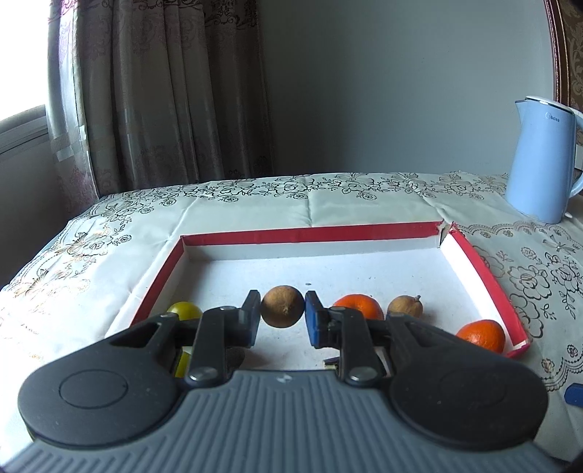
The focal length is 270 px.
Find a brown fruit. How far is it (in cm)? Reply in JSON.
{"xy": [282, 304], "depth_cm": 12.6}
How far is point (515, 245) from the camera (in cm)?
28.3
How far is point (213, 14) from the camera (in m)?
0.785
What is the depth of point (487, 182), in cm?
49.0
